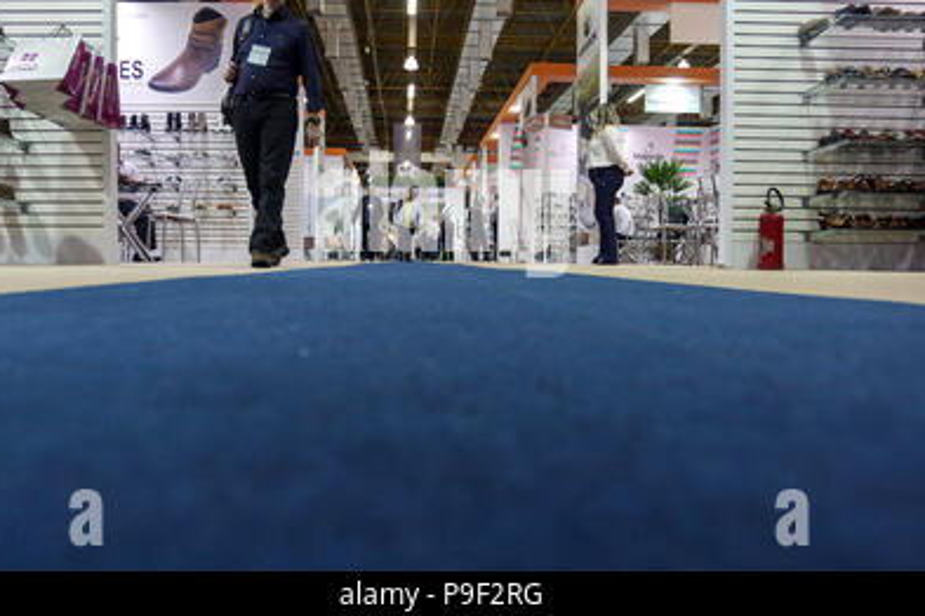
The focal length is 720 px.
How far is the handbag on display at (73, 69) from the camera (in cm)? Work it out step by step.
Endpoints: (86, 45), (64, 94)
Real span ≈ 35.2 cm
Span in pixels = √((86 - 64)² + (94 - 45)²) = 54 px
Distance from the camera = focal length · real span / span in pixels = 720 · 35.2 / 54 = 469.3 cm
